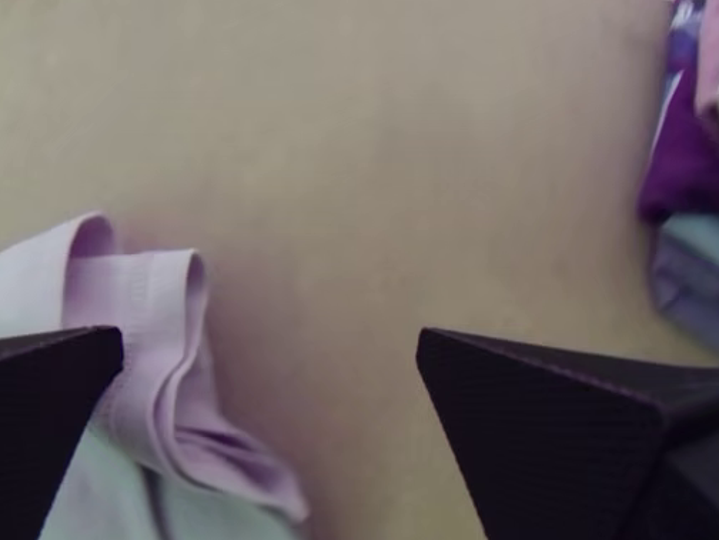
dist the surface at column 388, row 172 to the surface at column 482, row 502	5 in.
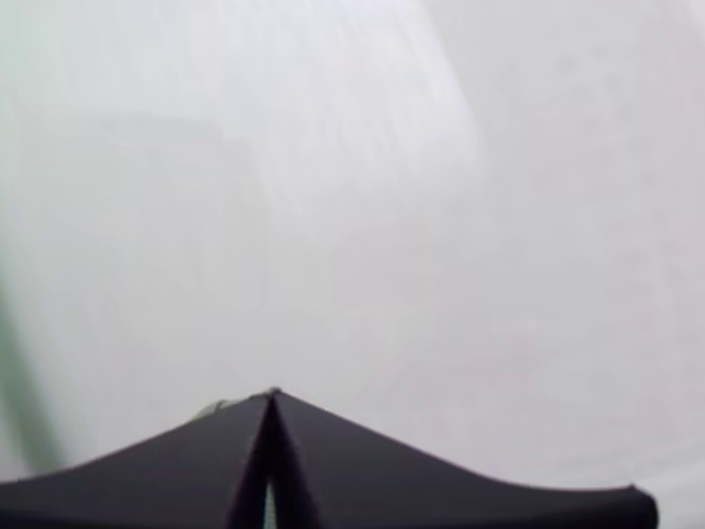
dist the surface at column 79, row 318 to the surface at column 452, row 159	16 in.
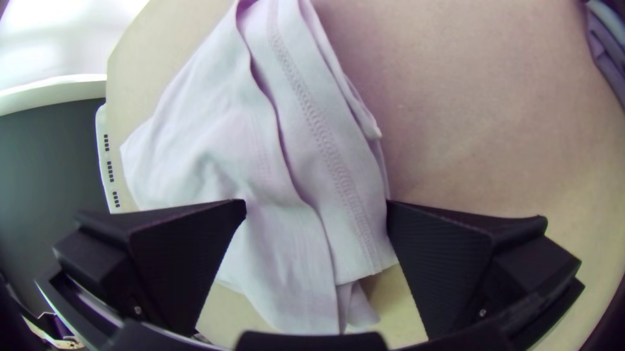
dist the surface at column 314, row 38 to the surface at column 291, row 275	5 in.
